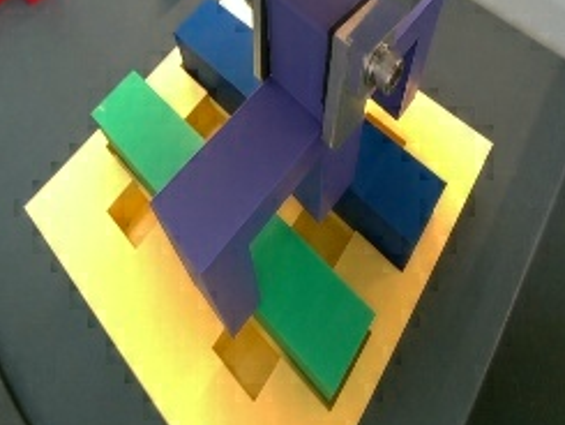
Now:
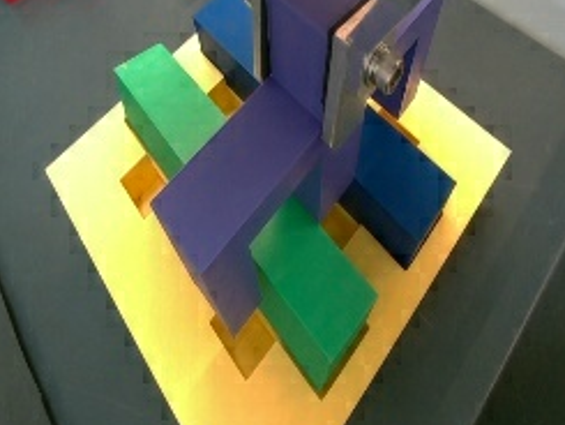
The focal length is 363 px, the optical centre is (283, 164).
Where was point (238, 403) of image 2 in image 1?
out of view
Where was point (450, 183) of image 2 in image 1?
[441, 184]
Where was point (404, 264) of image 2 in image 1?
[400, 265]
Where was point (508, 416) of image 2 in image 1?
[504, 398]
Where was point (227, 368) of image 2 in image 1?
[234, 392]
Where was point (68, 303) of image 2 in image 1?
[57, 342]
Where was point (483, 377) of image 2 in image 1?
[478, 362]
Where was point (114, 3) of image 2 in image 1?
[82, 20]
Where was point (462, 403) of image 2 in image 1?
[460, 389]
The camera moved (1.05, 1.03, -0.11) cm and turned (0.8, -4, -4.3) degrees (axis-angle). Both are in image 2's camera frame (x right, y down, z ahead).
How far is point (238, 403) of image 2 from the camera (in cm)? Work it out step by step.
In image 1: out of view, so can't triangulate
Estimated depth: about 18.8 cm
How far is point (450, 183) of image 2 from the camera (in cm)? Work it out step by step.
In image 1: (441, 184)
Lens distortion: small
Without the rotation = (441, 184) rotated by (-0.8, 4, 4.3) degrees = (470, 203)
Parallax in x = 470 - 450 = 20 px
Pixels from centre = 470 - 283 = 187 px
Depth = (focal length * move right - pixels from centre * move ahead) / parallax = (363 * 1.05 - 187 * (-0.11)) / 20 = (381.15 - (-20.57)) / 20 = 401.72 / 20 = 20.1 cm
